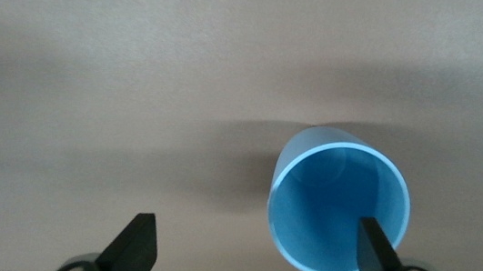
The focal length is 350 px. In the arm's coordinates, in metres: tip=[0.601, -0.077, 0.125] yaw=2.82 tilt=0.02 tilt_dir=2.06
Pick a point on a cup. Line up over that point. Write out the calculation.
Cup: at (327, 205)
Going straight down, the gripper lands at: (264, 162)
Error right in the image ≈ 0.047 m
Error up in the image ≈ -0.024 m
Image right, in the arm's axes = (cos(yaw), sin(yaw)) = (cos(2.82), sin(2.82)) = (-0.949, 0.316)
Image up, in the arm's axes = (-sin(yaw), cos(yaw)) = (-0.316, -0.949)
Move = error right × image right + error up × image up = 0.047 × (-0.949, 0.316) + (-0.024) × (-0.316, -0.949) = (-0.037, 0.038) m
Target = tip + move = (0.601, -0.077) + (-0.037, 0.038) = (0.564, -0.039) m
Distance to move = √((-0.037)² + 0.038²) = 0.053 m
Lined up before moving (within 0.02 m)? 0.053 ≥ 0.02, so no
